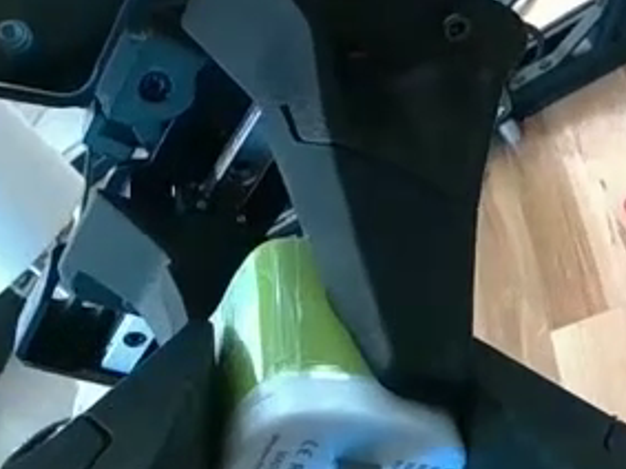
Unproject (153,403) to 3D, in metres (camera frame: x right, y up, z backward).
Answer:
(-0.018, -0.019, -0.078)

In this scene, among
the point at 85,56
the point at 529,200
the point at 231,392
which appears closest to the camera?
the point at 231,392

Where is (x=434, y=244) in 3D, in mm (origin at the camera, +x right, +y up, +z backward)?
(16, -1, -95)

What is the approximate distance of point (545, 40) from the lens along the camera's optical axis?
1.592 feet

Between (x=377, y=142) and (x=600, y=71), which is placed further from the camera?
(x=600, y=71)

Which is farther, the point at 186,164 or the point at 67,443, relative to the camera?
the point at 186,164

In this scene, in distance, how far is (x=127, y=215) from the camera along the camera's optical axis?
0.462 feet

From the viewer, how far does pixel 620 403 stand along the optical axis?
30.9cm

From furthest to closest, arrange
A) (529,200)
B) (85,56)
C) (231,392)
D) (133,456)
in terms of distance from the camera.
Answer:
(529,200) → (85,56) → (231,392) → (133,456)

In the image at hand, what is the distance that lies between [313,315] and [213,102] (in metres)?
0.074

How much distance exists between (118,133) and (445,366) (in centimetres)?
9.0

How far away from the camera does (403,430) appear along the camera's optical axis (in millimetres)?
83

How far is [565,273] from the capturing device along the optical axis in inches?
14.60

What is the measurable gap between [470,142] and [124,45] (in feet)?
0.247

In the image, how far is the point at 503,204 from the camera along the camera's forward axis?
43.2cm

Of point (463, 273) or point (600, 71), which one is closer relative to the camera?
point (463, 273)

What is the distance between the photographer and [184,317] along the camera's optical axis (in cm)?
13.4

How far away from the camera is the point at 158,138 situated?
5.95 inches

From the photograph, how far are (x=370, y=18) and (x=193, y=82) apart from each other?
0.054m

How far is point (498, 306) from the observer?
38.3cm

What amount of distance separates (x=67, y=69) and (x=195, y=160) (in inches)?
1.28

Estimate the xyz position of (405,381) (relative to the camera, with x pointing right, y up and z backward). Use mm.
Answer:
(11, -17, -85)
